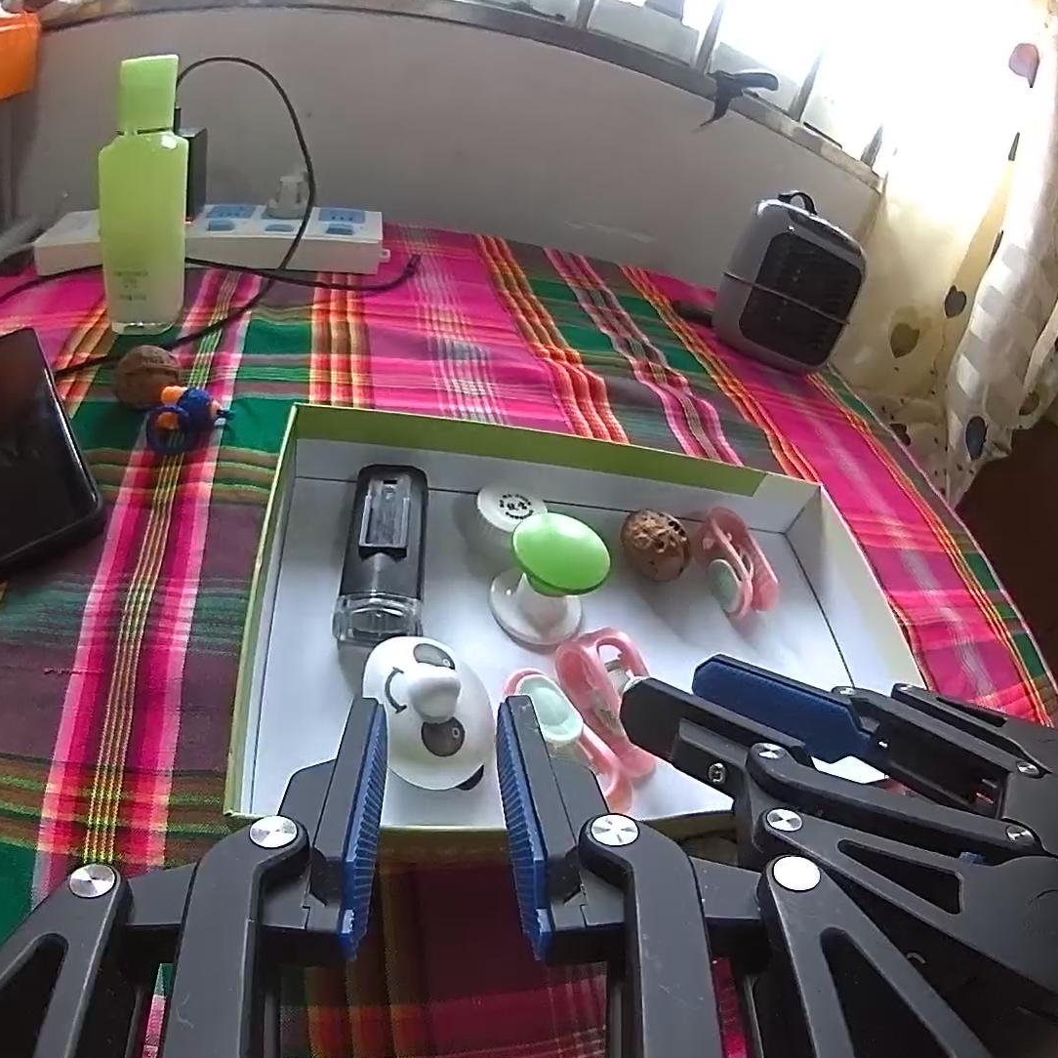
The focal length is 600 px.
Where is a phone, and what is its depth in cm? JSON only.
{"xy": [1, 456], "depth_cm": 19.6}
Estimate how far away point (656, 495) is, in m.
0.247
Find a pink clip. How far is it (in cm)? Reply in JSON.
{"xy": [737, 567], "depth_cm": 22.2}
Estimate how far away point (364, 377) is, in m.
0.286
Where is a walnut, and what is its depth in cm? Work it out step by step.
Pixel: (653, 545)
Endpoints: (647, 511), (663, 581)
Size in the image = √((663 − 647)² + (581 − 511)²) = 72 px
True size ≈ 2.8 cm
Distance from the camera = focal length × true size ÷ size in the image = 600 × 2.8 ÷ 72 = 23.3 cm
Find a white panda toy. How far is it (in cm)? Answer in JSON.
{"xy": [430, 720], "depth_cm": 15.2}
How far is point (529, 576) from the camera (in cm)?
18.1
